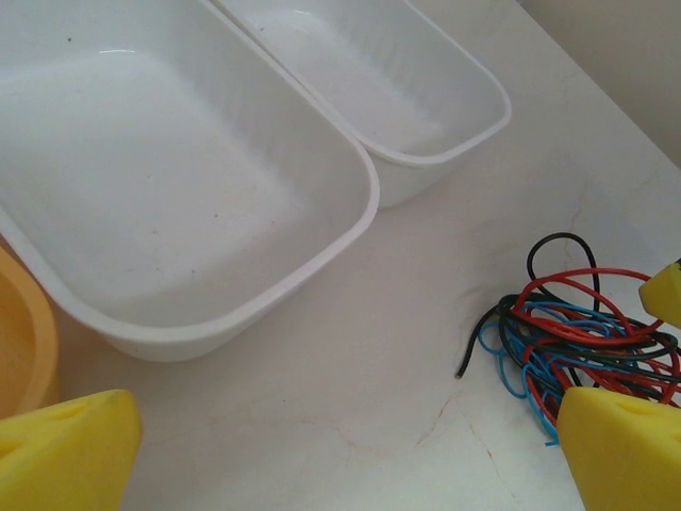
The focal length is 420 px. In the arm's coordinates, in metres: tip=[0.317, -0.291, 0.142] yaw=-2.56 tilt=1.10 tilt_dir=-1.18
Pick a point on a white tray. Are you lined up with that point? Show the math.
White tray: pixel (178, 185)
Spot straight below the gripper: (258, 480)
Gap right in the picture ≈ -0.067 m
Gap up in the picture ≈ 0.158 m
Picture right, in the arm's axes = (cos(yaw), sin(yaw)) = (cos(-2.56), sin(-2.56)) = (-0.836, -0.549)
Picture up, in the arm's axes = (-sin(yaw), cos(yaw)) = (0.549, -0.836)
Move = gap right × picture right + gap up × picture up = -0.067 × (-0.836, -0.549) + 0.158 × (0.549, -0.836) = (0.143, -0.095) m
Goal = tip + move = (0.317, -0.291) + (0.143, -0.095) = (0.460, -0.386) m
Length of the move = √(0.143² + (-0.095)²) = 0.172 m
Lined up (within 0.02 m)? 0.172 ≥ 0.02, so no
